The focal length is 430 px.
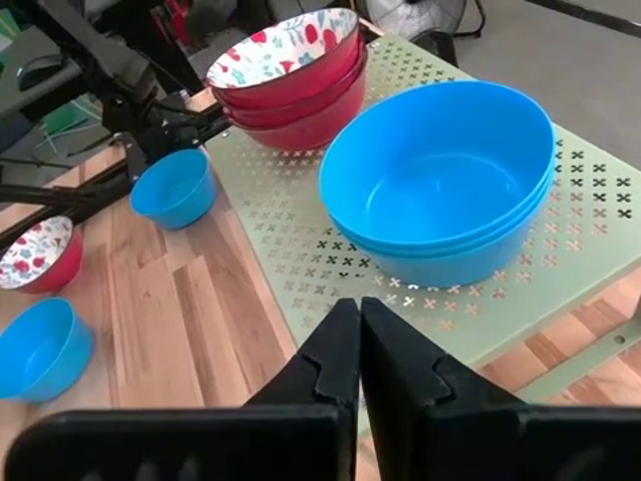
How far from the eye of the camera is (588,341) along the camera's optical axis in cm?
32.3

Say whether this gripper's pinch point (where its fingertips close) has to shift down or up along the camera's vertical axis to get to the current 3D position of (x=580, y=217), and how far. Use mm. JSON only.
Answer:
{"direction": "up", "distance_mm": 32}

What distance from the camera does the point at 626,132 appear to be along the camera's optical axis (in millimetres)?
1398

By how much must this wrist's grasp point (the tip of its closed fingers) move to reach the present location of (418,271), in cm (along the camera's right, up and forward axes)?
(3.8, 0.3, 10.5)

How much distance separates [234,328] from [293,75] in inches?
10.75

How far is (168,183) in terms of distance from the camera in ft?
2.012

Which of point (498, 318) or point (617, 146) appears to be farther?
point (617, 146)

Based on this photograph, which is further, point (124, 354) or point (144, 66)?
point (144, 66)

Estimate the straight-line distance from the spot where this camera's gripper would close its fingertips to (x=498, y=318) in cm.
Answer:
13.6

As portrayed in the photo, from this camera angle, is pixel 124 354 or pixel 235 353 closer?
pixel 235 353

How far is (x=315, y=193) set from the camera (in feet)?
1.063

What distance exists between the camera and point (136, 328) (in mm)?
501

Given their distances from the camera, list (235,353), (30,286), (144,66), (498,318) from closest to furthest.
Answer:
(498,318)
(235,353)
(30,286)
(144,66)

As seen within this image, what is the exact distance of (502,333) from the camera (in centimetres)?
21.2

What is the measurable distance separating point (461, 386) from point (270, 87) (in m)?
0.251

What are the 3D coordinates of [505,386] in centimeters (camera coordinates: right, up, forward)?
(14.0, -11.0, 32.5)

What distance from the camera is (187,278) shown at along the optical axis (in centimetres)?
52.2

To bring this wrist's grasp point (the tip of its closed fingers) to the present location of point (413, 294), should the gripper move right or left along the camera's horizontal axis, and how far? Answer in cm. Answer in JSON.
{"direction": "right", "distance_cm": 4.2}

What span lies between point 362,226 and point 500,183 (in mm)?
80

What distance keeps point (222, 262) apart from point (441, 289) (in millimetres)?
333

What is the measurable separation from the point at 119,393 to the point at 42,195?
36.2 cm

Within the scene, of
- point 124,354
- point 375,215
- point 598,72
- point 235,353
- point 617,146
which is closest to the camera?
point 375,215

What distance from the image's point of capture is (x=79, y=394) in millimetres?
468

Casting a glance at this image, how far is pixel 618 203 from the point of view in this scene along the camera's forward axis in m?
0.233

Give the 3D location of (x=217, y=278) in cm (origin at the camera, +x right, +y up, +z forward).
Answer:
(-12.0, -4.4, 50.4)

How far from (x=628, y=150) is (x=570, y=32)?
2.495 feet

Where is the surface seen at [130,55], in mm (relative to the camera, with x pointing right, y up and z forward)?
(-266, 258, 601)
